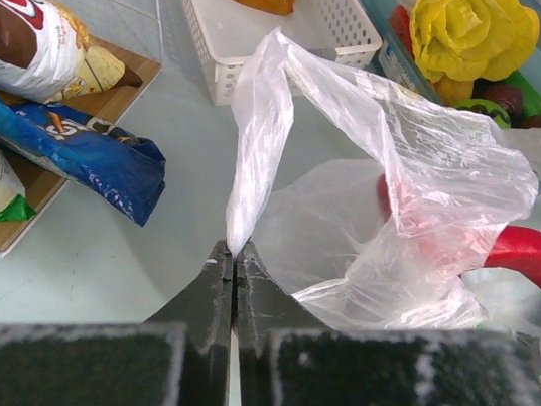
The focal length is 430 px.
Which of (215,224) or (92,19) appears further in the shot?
(92,19)

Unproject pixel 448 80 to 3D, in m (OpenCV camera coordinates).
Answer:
(0.216, -0.150, 0.538)

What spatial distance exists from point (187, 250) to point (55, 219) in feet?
0.450

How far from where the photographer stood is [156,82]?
0.536m

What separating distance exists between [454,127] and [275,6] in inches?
20.13

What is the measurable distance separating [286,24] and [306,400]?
0.657m

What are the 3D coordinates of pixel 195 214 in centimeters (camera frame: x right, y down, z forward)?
(-7.9, 1.2, 45.5)

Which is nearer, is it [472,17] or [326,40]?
[472,17]

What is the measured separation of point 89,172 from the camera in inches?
13.17

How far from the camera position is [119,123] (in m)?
0.495

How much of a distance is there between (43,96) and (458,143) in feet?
1.246

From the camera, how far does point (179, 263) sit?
42.4 centimetres

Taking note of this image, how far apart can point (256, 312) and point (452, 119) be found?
144 millimetres

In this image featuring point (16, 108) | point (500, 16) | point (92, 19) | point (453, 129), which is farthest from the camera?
point (92, 19)

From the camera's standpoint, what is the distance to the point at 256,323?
8.1 centimetres

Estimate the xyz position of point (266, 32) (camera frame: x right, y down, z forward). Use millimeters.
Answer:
(-7, -242, 614)

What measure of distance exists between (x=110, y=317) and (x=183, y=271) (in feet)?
0.261

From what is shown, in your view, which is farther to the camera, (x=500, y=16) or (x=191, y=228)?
(x=500, y=16)

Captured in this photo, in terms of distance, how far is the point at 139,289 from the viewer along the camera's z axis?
0.404m

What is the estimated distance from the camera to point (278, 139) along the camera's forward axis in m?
0.134

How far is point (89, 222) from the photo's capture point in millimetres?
428

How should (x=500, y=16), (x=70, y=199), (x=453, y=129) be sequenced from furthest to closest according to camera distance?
1. (x=500, y=16)
2. (x=70, y=199)
3. (x=453, y=129)

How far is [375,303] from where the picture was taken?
0.608 ft
